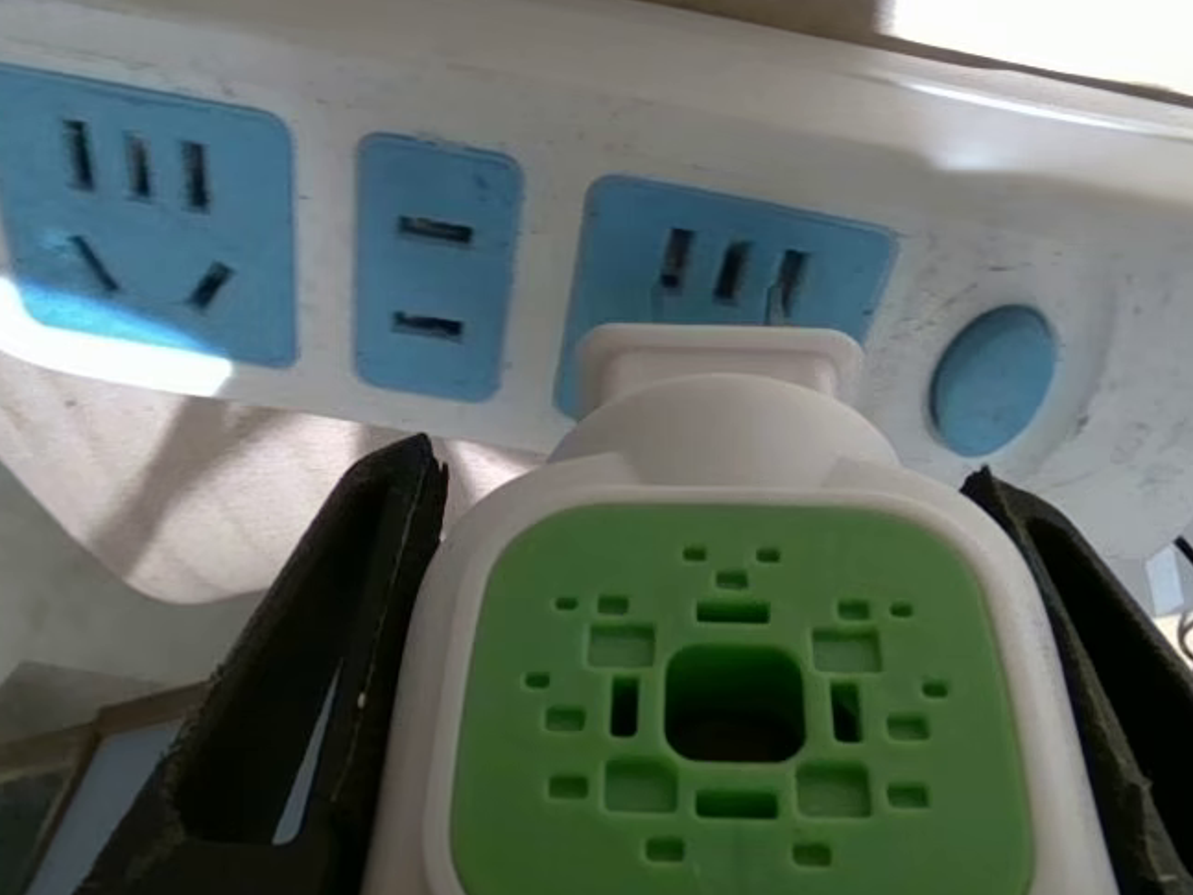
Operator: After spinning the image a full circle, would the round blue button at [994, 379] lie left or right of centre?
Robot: Right.
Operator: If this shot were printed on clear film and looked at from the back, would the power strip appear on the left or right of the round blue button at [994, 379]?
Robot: Right.
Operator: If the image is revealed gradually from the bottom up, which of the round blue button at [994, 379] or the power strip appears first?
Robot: The round blue button.
